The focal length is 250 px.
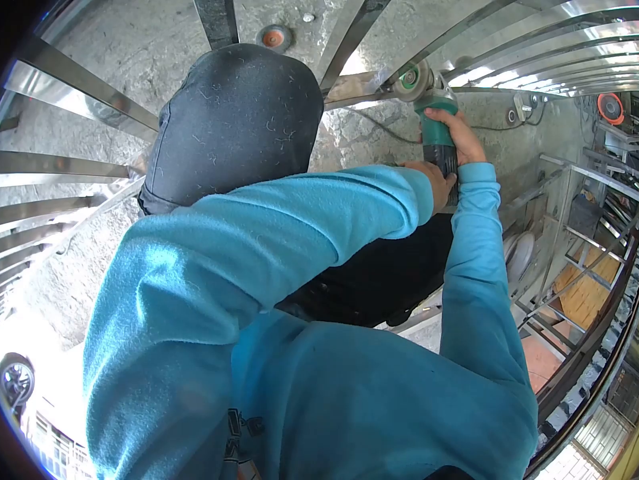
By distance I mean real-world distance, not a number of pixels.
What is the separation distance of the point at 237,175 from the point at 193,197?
0.037m

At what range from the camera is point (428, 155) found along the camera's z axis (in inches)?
14.80

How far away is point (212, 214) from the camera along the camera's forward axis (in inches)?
5.42

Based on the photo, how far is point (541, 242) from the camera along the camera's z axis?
1.184 meters

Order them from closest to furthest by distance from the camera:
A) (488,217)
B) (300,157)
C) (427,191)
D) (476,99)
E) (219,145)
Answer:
1. (219,145)
2. (300,157)
3. (427,191)
4. (488,217)
5. (476,99)

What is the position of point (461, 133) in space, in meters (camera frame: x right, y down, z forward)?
(0.226, -0.176, 0.323)

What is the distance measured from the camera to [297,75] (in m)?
0.136

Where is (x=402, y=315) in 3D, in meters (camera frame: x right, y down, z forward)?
(0.172, 0.159, 0.477)

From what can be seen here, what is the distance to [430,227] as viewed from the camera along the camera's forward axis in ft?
1.518

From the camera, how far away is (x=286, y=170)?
0.178 metres

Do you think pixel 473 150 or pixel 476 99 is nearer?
pixel 473 150

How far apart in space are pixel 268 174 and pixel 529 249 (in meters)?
1.396

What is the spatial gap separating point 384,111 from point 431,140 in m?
0.289

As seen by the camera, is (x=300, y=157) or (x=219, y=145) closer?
(x=219, y=145)

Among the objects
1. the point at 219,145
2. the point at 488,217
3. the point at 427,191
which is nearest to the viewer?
the point at 219,145

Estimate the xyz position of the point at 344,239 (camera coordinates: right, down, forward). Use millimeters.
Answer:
(19, -1, 184)

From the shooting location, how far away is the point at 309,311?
39.5 centimetres

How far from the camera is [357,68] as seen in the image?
0.521m

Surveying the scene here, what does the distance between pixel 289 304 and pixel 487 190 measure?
0.375 meters

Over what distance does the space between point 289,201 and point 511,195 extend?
1.138 meters

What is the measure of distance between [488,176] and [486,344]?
27.1 centimetres

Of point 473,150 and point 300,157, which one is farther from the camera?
point 473,150

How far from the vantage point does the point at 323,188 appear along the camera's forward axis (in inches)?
6.96
